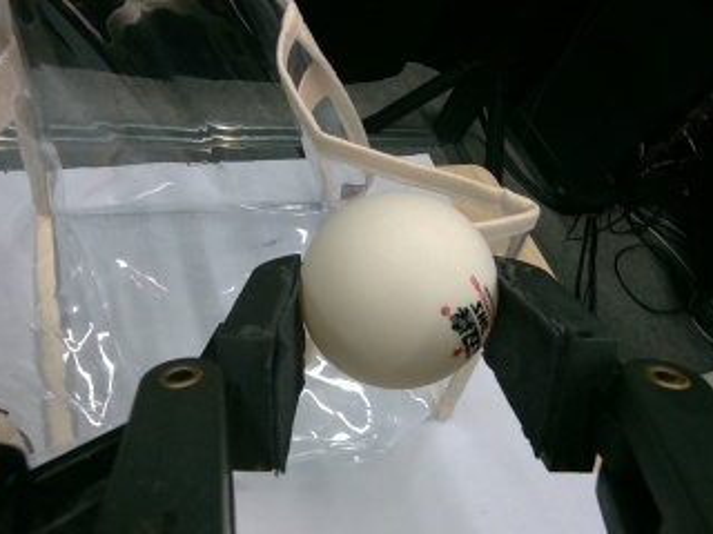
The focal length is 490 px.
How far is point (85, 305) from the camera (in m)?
0.315
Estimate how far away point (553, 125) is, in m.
1.427
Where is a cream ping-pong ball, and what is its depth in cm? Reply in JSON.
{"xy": [397, 270], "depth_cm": 7.9}
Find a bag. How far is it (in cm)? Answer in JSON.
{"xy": [72, 259], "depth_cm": 32.8}
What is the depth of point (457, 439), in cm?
34.7
